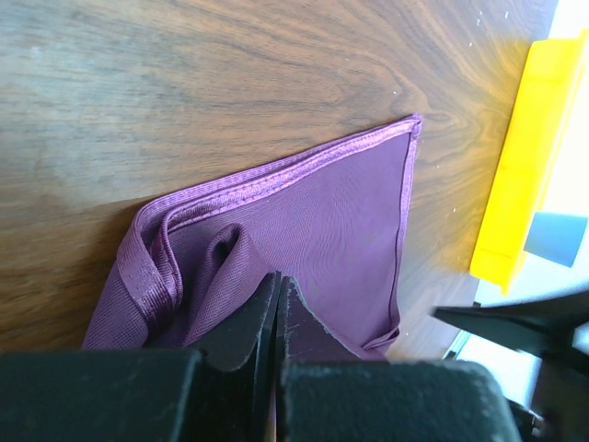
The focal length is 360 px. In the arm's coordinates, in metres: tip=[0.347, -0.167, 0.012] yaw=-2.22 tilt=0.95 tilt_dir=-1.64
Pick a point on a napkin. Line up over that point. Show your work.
Napkin: at (322, 207)
Spot straight below the gripper: (268, 277)
Gap right in the picture ~ 0.037 m
Gap up in the picture ~ 0.022 m
Picture right, in the arm's axes = (cos(yaw), sin(yaw)) = (cos(-2.22), sin(-2.22)) = (-0.605, -0.797)
Picture up, in the arm's axes = (-sin(yaw), cos(yaw)) = (0.797, -0.605)
Move = gap right * picture right + gap up * picture up = 0.037 * (-0.605, -0.797) + 0.022 * (0.797, -0.605) = (-0.005, -0.043) m
Goal = tip + move = (0.347, -0.167) + (-0.005, -0.043) = (0.342, -0.210) m
Length of the move = sqrt((-0.005)**2 + (-0.043)**2) = 0.043 m
Lined up before moving (within 0.02 m)? 0.043 >= 0.02, so no
